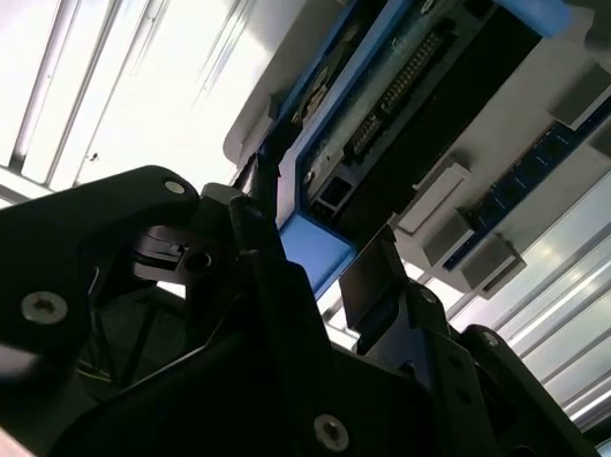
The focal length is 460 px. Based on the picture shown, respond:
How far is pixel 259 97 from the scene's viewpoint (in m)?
0.259

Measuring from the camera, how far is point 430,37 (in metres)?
0.110

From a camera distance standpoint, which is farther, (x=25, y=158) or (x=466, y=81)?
(x=25, y=158)

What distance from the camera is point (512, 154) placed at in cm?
28.0

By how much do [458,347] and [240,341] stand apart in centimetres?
5.0

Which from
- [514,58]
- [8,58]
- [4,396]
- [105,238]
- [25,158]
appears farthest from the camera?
[25,158]

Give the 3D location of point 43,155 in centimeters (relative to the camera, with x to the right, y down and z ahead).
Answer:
(-16.6, -4.6, 28.0)

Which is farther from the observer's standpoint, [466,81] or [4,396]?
[466,81]

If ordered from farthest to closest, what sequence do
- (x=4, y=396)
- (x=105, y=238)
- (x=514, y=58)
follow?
(x=514, y=58) → (x=105, y=238) → (x=4, y=396)

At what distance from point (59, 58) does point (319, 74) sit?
6.16 inches

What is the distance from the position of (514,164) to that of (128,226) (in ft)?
0.829

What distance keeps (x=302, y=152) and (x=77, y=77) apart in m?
0.180

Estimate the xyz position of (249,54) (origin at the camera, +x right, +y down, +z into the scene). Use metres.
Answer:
(-0.031, -0.097, 0.253)

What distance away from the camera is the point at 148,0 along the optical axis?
0.238 metres

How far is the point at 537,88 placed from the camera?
0.852 ft

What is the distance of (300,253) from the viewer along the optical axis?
129mm

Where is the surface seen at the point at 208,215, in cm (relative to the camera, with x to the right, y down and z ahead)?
(-2.4, -0.3, 11.3)

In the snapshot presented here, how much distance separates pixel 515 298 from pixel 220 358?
32.4 centimetres

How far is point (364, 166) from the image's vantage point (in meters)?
0.122

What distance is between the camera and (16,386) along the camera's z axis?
2.41 inches

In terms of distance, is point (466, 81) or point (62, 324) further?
point (466, 81)

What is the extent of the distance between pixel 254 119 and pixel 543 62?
0.161 metres

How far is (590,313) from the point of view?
1.179 feet
